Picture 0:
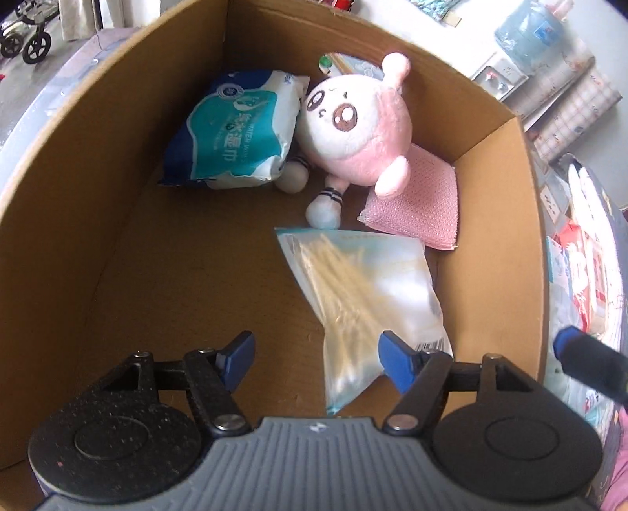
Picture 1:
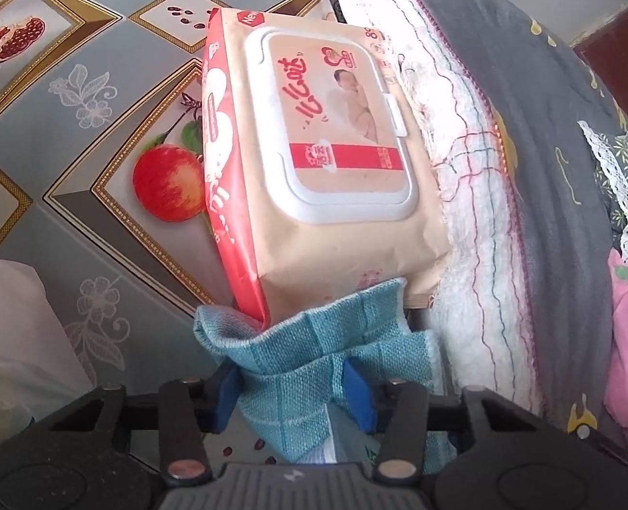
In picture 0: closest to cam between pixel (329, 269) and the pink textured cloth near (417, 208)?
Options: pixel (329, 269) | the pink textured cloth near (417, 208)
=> pixel (329, 269)
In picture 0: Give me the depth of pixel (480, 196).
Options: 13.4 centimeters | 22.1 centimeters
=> 22.1 centimeters
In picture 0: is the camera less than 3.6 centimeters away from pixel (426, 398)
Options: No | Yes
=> No
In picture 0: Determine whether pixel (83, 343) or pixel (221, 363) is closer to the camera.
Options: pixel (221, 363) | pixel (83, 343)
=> pixel (221, 363)
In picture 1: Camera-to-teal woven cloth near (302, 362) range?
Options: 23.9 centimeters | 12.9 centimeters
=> 12.9 centimeters
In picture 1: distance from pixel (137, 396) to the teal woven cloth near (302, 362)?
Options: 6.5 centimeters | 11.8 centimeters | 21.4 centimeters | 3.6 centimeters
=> 6.5 centimeters
